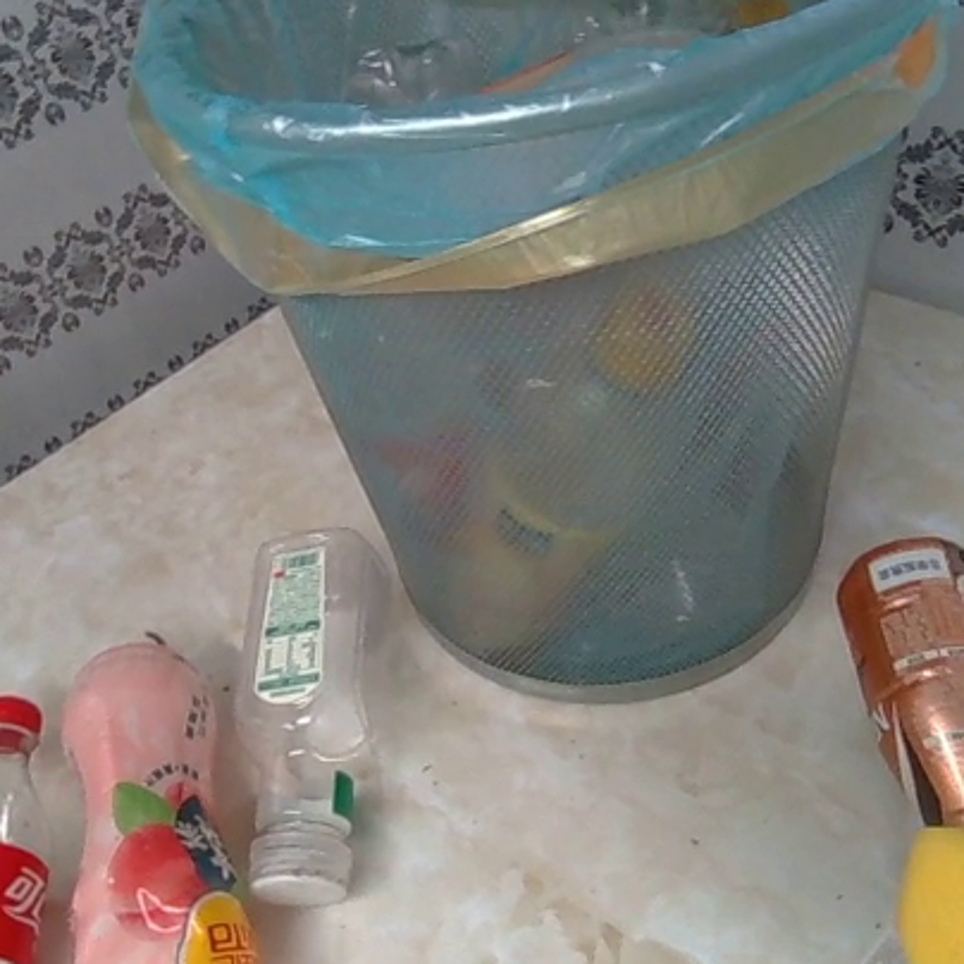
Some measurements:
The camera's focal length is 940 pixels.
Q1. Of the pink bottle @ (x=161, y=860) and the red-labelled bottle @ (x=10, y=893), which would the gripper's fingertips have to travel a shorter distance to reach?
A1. pink bottle

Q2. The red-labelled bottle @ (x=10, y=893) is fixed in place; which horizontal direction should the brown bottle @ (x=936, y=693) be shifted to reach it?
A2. left

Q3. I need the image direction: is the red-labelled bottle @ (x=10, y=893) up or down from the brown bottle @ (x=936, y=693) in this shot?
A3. down

